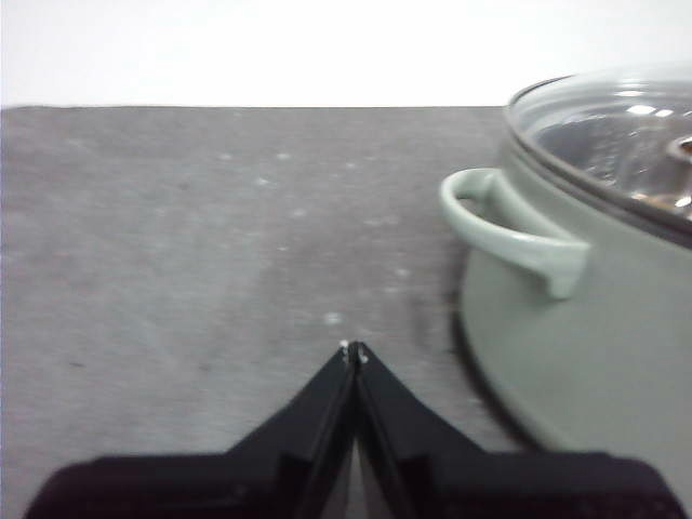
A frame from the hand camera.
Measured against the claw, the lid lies right.
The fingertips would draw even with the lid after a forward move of 0.202 m.
